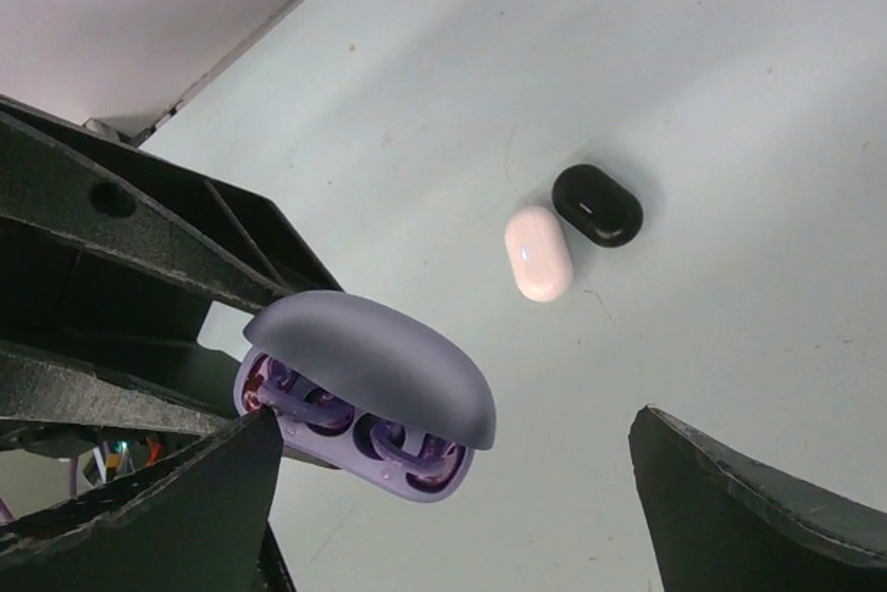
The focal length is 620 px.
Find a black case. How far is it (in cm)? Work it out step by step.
Location: (598, 206)
Edges: (558, 175), (635, 235)
Span in pixels = √((635 − 558)² + (235 − 175)²) = 98 px
Physical span ≈ 6.6 cm
Depth = focal length × physical span / span in pixels = 620 × 6.6 / 98 = 41.8 cm
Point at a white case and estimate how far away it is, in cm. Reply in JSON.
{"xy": [540, 255], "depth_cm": 41.3}
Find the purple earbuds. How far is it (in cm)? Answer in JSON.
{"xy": [323, 411], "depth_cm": 15.3}
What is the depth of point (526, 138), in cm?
45.4
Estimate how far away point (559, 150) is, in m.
0.443
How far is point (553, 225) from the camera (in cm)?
41.8
